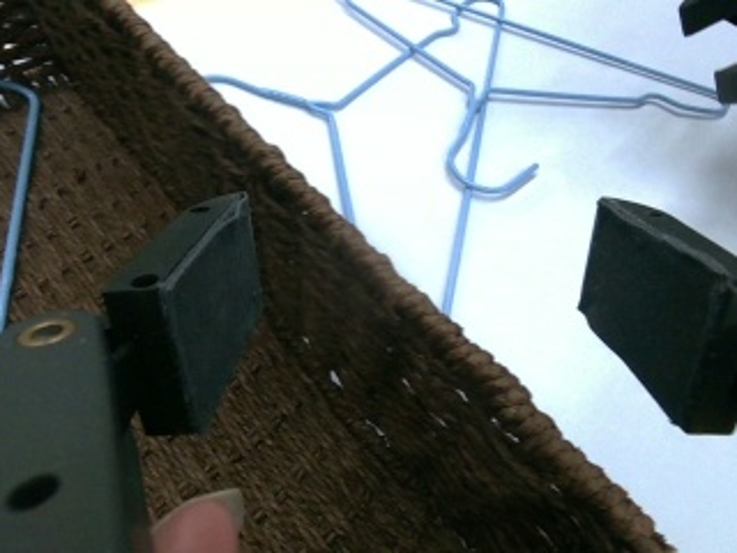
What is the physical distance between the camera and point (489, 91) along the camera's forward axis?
368 mm

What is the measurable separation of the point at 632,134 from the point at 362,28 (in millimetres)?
223

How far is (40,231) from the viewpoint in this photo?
0.850 feet

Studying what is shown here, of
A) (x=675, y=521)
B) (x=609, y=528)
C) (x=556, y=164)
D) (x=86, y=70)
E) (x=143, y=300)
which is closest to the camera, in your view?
(x=143, y=300)

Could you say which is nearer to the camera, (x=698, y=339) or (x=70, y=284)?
(x=698, y=339)

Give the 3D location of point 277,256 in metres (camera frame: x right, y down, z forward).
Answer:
(-0.034, -0.007, 0.189)

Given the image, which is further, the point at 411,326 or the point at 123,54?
the point at 123,54

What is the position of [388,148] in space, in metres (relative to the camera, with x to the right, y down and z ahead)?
(0.013, -0.084, 0.326)

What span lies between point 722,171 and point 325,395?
333mm

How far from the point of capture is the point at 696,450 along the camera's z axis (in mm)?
241

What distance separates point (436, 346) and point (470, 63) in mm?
324

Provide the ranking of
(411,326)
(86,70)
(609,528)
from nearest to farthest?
(609,528)
(411,326)
(86,70)

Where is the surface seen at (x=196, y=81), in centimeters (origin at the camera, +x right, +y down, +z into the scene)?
(-5.6, -6.4, 16.5)

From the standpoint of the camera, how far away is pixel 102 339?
0.07m

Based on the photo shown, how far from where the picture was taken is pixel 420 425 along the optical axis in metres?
0.17

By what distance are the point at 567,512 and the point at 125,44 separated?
0.696 ft

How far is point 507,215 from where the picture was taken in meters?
0.31

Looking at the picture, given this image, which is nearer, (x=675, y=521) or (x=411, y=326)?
(x=411, y=326)

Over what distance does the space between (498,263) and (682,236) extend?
201mm

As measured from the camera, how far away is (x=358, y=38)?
0.39 m

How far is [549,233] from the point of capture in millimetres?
304

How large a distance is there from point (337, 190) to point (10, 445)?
0.26m

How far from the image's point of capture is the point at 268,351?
0.24 m
